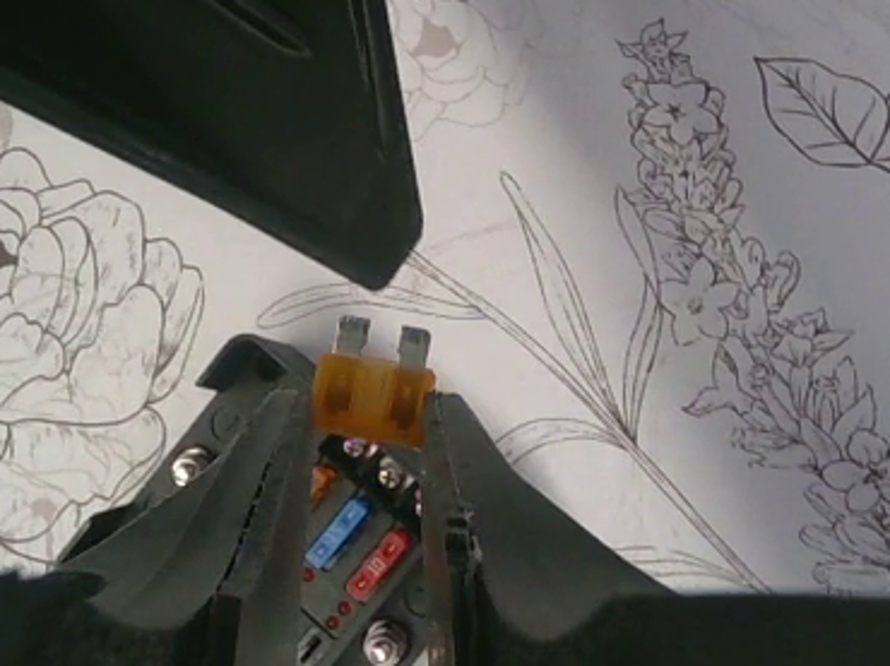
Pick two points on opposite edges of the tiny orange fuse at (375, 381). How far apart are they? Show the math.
Physical span ≈ 1.9 cm
Endpoints: (315, 371), (432, 391)
Apparent span = √((432 − 315)² + (391 − 371)²) = 119 px
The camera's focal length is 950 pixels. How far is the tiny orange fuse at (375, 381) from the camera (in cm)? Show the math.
Distance from the camera = focal length × physical span / apparent span = 950 × 1.9 / 119 = 15.2 cm
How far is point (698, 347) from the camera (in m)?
0.254
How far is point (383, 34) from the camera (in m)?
0.125
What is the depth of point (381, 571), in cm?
23.0
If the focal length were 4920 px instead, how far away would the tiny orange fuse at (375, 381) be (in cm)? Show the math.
Distance from the camera = focal length × physical span / apparent span = 4920 × 1.9 / 119 = 78.6 cm
